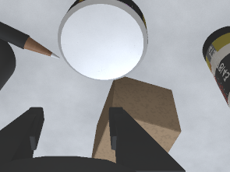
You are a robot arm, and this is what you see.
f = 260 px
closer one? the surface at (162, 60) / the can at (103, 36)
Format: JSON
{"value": "can at (103, 36)"}

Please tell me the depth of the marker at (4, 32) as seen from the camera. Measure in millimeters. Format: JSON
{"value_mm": 254}

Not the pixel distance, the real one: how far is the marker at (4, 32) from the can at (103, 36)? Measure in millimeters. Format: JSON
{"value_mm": 107}

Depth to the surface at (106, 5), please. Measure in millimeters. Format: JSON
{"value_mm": 215}

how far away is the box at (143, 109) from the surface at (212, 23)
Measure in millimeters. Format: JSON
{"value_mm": 107}

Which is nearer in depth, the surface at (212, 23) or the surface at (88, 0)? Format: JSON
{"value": "surface at (88, 0)"}

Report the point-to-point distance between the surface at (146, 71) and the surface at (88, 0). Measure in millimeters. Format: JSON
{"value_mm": 110}

